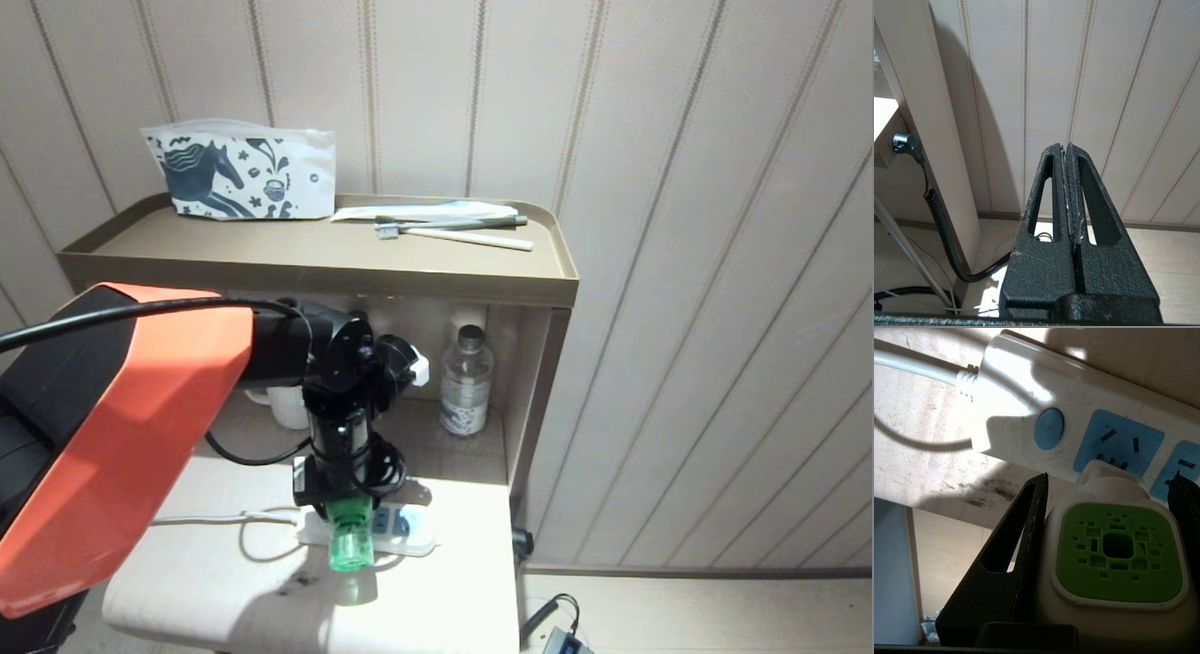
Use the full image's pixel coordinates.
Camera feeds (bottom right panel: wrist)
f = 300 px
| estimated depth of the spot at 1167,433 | 13.7 centimeters |
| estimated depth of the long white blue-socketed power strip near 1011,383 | 14.1 centimeters |
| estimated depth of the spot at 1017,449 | 15.8 centimeters |
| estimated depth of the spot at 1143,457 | 14.6 centimeters |
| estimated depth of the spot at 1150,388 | 14.5 centimeters |
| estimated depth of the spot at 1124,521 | 9.0 centimeters |
